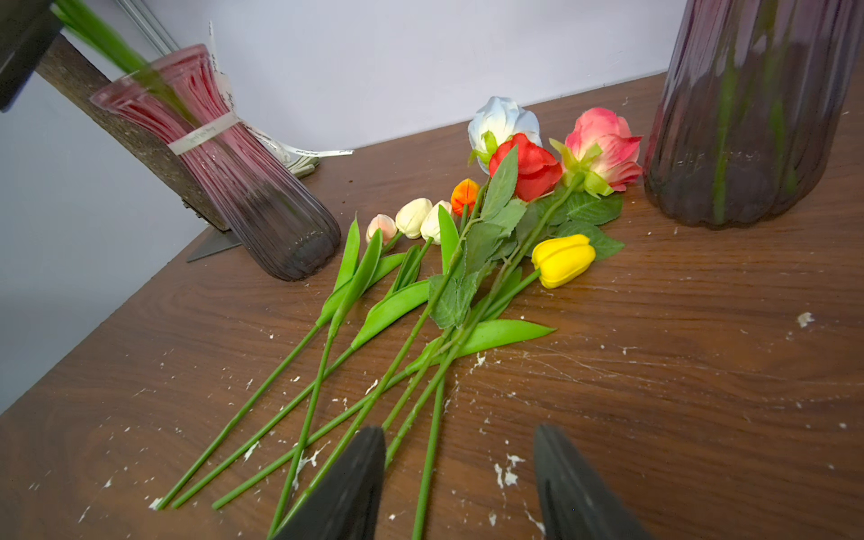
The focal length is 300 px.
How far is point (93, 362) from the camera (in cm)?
46.8
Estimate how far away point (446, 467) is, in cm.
18.6
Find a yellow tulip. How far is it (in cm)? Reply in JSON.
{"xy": [562, 257], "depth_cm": 22.2}
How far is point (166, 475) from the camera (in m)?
0.26
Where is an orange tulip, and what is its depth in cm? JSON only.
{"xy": [463, 197], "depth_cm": 31.5}
